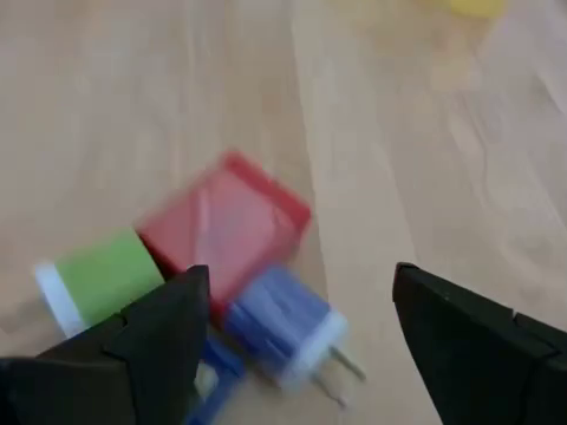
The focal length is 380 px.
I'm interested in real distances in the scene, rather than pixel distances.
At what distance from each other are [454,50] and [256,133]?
0.186 meters

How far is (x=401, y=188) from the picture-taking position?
20.5cm

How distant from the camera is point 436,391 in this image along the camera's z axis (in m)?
0.086

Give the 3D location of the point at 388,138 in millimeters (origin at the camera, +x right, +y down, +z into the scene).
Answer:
(60, -43, 224)

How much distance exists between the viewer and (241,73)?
232 mm

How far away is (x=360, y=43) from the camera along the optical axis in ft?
0.904

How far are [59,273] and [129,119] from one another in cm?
10.2

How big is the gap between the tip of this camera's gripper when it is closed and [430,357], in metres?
0.038

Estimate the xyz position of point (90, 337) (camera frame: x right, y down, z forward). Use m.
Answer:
(-0.033, 0.021, 0.063)

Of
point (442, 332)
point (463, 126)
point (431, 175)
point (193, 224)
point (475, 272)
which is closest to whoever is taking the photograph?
point (442, 332)

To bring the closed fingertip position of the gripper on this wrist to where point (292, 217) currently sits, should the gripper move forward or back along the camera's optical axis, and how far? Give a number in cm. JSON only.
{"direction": "forward", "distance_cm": 4.1}

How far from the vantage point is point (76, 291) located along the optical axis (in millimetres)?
117

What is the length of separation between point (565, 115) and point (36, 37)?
0.347m

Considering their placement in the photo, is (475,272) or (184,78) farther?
(184,78)

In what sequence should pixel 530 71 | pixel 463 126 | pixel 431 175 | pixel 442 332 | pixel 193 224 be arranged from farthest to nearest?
1. pixel 530 71
2. pixel 463 126
3. pixel 431 175
4. pixel 193 224
5. pixel 442 332

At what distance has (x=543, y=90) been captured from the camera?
0.286 metres

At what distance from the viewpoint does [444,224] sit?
19.7 centimetres

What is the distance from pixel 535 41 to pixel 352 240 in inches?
10.87

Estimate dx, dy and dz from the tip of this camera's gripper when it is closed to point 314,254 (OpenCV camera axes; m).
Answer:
(0.009, 0.000, 0.063)

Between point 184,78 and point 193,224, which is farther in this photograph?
point 184,78

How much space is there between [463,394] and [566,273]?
0.158 metres

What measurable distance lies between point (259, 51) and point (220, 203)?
0.470ft

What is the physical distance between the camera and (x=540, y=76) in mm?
296

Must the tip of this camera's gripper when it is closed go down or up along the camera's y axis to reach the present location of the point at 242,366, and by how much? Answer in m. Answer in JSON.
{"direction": "down", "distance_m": 0.034}

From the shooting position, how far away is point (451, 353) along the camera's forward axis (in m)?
0.079

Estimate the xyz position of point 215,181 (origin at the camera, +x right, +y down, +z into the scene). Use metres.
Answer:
(-0.028, -0.013, 0.153)

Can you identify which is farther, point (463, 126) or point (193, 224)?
point (463, 126)
